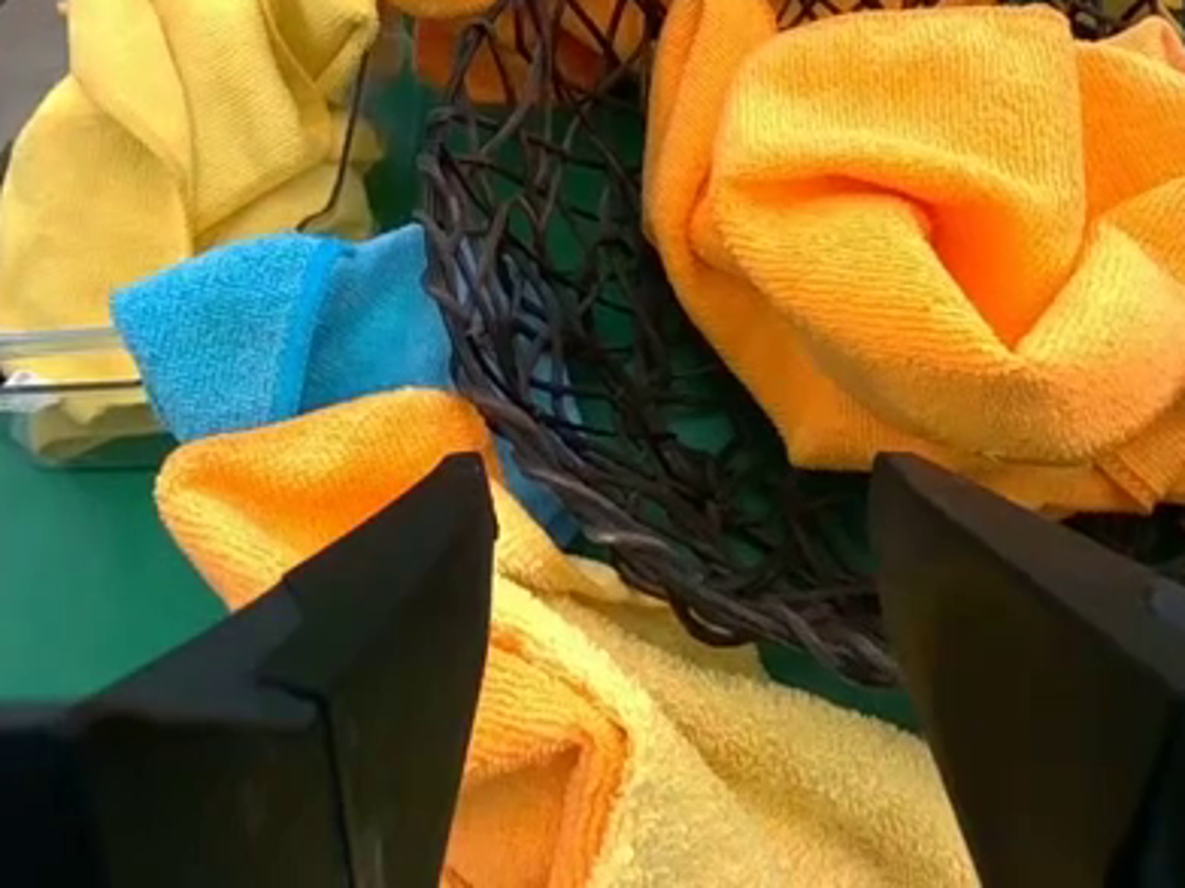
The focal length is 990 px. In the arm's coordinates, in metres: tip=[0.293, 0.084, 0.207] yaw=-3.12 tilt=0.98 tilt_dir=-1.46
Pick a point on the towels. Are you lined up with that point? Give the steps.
Towels: pixel (956, 222)
Where the gripper would land, going straight down: (722, 755)
Gap right in the picture ~ 0.069 m
Gap up in the picture ~ 0.121 m
Picture right, in the arm's axes = (cos(yaw), sin(yaw)) = (cos(-3.12), sin(-3.12)) = (-1.000, -0.022)
Picture up, in the arm's axes = (-sin(yaw), cos(yaw)) = (0.022, -1.000)
Move = gap right * picture right + gap up * picture up = 0.069 * (-1.000, -0.022) + 0.121 * (0.022, -1.000) = (-0.066, -0.123) m
Target = tip + move = (0.293, 0.084) + (-0.066, -0.123) = (0.227, -0.039) m
Distance to move = sqrt((-0.066)**2 + (-0.123)**2) = 0.140 m
Lined up (within 0.02 m)? 0.140 >= 0.02, so no
